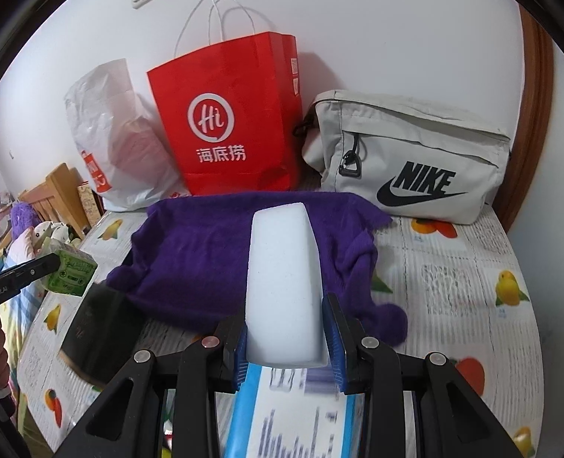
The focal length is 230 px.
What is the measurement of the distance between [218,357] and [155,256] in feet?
1.027

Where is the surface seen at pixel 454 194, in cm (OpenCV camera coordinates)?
(25.1, -5.5, 26.4)

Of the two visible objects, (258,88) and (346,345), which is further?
(258,88)

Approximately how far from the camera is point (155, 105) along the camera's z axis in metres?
0.428

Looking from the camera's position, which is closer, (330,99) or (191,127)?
(330,99)

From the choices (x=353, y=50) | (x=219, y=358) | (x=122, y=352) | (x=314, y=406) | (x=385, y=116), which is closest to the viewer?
(x=219, y=358)

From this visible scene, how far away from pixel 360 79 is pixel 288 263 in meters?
0.386

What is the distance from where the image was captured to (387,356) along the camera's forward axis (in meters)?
0.062

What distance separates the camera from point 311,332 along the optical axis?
8.1 cm

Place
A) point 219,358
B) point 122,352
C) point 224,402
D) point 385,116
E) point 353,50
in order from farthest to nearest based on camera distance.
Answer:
point 353,50 > point 385,116 > point 122,352 > point 224,402 > point 219,358

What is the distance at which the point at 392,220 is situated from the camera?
1.076 ft

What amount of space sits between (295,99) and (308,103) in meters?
0.056

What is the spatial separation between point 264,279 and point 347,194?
24.9 cm

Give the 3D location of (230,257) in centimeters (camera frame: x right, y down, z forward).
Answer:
(-7.0, 3.8, 30.6)

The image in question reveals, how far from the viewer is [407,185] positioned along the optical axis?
28.1 cm

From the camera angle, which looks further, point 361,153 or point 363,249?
point 361,153

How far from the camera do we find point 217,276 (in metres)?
0.284

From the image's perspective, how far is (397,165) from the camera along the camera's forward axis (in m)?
0.274

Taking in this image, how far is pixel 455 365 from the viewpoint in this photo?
0.155 meters

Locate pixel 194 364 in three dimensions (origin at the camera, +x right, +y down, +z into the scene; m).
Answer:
(-0.029, 0.043, 0.060)

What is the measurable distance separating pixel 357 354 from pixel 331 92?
313mm

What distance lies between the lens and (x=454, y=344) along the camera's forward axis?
0.567 feet

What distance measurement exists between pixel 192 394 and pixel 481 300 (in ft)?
1.061
